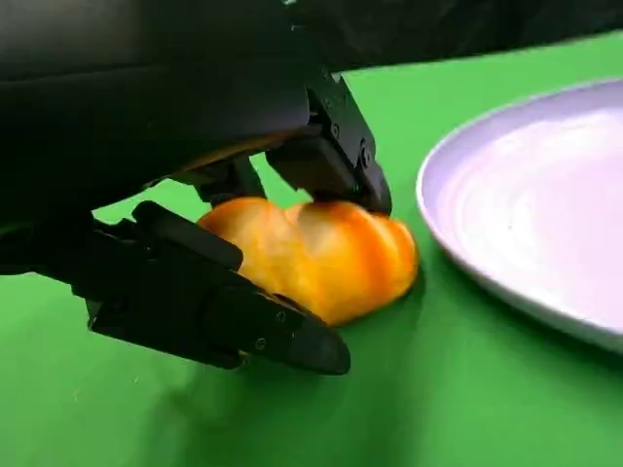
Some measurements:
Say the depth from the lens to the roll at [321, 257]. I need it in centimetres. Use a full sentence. From where the picture was taken, the roll at [321, 257] is about 12.9 cm away.
